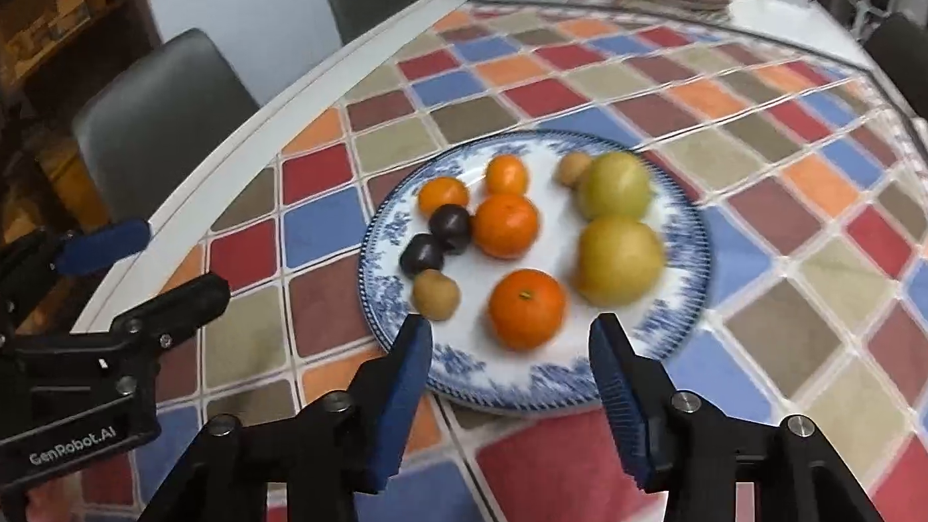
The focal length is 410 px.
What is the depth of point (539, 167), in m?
0.304
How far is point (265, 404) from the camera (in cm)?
18.7
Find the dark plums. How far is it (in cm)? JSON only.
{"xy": [450, 227], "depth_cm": 23.9}
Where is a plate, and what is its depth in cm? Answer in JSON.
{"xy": [694, 261], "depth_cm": 22.3}
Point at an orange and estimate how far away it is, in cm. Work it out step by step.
Position in the image: (526, 308)
Edges: (496, 339), (556, 279)
Span in pixels = √((556 − 496)² + (339 − 279)²) = 85 px
Physical span ≈ 4.2 cm
Depth = focal length × physical span / span in pixels = 410 × 4.2 / 85 = 20.3 cm
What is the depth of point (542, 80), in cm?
41.4
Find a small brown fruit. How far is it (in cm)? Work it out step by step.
Position in the image: (436, 293)
Edges: (413, 282), (456, 310)
Span in pixels = √((456 − 413)² + (310 − 282)²) = 51 px
Physical span ≈ 2.8 cm
Depth = focal length × physical span / span in pixels = 410 × 2.8 / 51 = 22.5 cm
